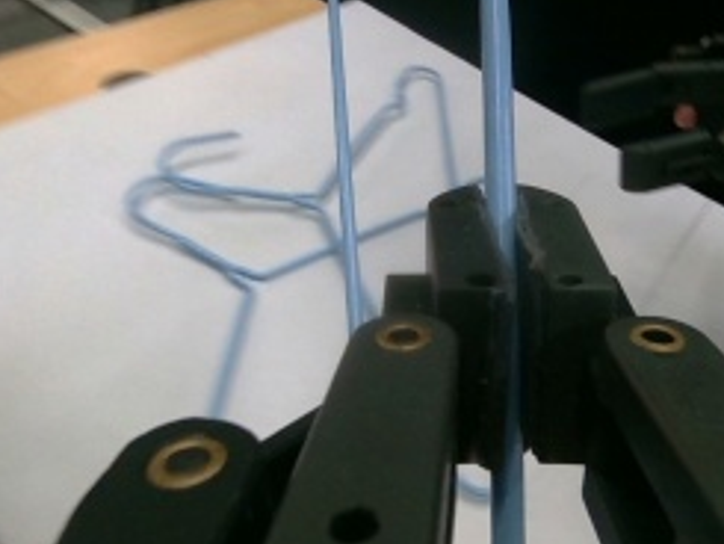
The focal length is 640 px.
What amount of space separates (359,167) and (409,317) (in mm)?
400

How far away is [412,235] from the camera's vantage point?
0.435 m

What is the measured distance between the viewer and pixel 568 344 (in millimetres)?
85

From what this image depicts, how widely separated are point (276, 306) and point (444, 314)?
293 millimetres

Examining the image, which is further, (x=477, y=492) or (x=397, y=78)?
(x=397, y=78)

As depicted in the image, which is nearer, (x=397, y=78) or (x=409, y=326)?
(x=409, y=326)

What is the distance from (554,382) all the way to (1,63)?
21.66 inches

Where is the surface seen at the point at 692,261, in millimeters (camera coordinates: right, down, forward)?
(253, -9, 462)

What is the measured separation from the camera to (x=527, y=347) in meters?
0.091

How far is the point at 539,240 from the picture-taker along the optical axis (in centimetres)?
9.7

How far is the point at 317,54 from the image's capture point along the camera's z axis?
57.2cm

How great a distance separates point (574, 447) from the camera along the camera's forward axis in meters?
0.088

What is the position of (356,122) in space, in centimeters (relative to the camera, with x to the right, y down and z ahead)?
(-0.3, -11.7, 51.3)

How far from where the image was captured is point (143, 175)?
0.432m

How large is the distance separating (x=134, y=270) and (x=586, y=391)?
0.331 metres

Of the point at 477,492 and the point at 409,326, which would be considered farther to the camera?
the point at 477,492

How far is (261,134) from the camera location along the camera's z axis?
1.584ft

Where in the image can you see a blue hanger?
(497, 122)
